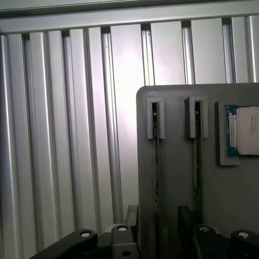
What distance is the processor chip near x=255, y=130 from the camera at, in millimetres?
I'd estimate 178 millimetres.
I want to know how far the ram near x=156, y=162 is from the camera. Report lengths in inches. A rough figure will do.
It's about 8 inches away.
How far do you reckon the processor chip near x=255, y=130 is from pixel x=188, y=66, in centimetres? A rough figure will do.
Approximately 9 centimetres.
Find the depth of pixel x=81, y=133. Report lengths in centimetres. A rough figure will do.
21 centimetres, roughly.
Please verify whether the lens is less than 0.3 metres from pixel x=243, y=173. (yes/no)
Yes
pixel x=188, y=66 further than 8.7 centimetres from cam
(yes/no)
Yes
